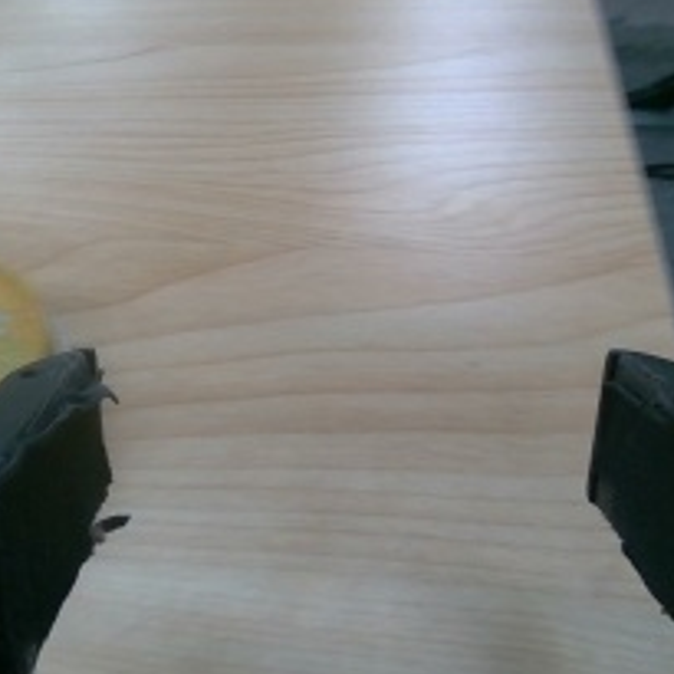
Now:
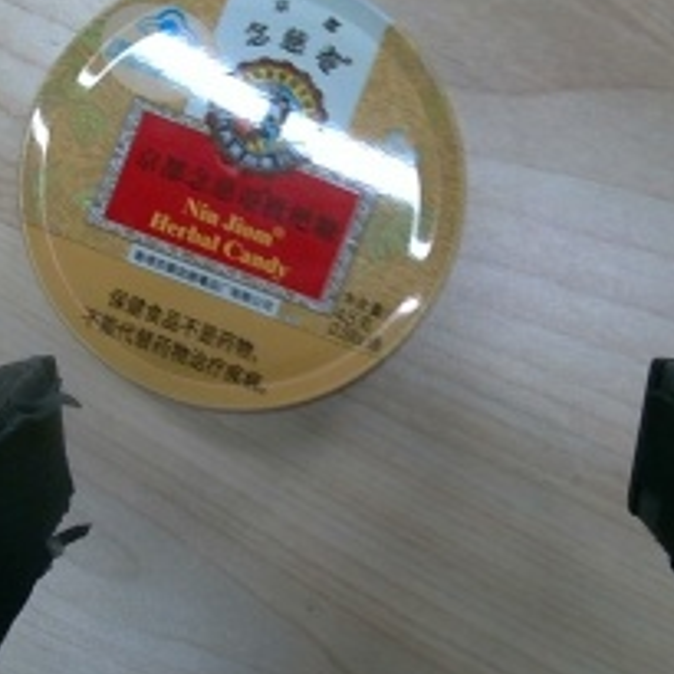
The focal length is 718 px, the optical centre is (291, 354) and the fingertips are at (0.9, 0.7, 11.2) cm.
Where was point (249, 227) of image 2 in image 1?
out of view
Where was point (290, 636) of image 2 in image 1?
out of view
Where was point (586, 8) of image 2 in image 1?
[165, 242]
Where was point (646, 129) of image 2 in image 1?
[230, 289]
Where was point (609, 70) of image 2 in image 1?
[191, 266]
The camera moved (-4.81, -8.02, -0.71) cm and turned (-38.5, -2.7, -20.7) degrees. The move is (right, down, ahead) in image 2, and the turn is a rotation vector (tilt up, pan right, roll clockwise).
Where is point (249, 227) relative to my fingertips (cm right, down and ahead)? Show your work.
Match in image 1: out of view, so can't triangulate
Estimated depth ≈ 11.1 cm
Right of the camera = (x - centre x) * depth / focal length = (249 - 291) * 11.1 / 718 = -0.6 cm
Down from the camera = (y - centre y) * depth / focal length = (227 - 354) * 11.1 / 718 = -2.0 cm
From the fingertips = (right, down, depth) - fingertips = (-0.6, -2.0, 11.1) - (0.9, 0.7, 11.2) = (-1.5, -2.7, -0.1) cm
If I closed now, would that point be between the fingertips? no
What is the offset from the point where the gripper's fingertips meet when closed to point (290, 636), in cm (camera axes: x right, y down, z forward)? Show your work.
Match in image 1: out of view, so can't triangulate
Estimated depth ≈ 13.5 cm
Right of the camera = (x - centre x) * depth / focal length = (290 - 291) * 13.5 / 718 = 0.0 cm
Down from the camera = (y - centre y) * depth / focal length = (636 - 354) * 13.5 / 718 = 5.3 cm
From the fingertips = (right, down, depth) - fingertips = (0.0, 5.3, 13.5) - (0.9, 0.7, 11.2) = (-0.9, 4.6, 2.3) cm
If I closed now, would that point be between the fingertips? no
